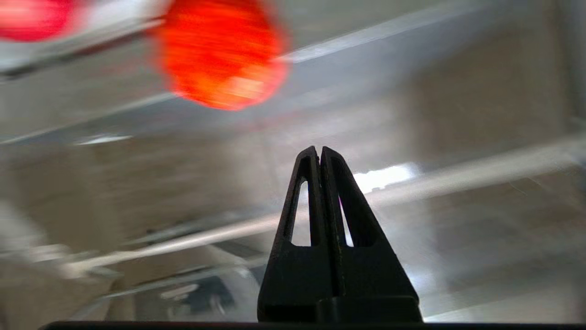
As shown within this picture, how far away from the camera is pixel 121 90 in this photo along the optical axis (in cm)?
30.1

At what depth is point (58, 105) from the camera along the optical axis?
1.003 ft

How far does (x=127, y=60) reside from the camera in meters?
0.297

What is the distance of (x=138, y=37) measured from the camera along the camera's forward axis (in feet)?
0.962

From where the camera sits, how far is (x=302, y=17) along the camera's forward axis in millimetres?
282
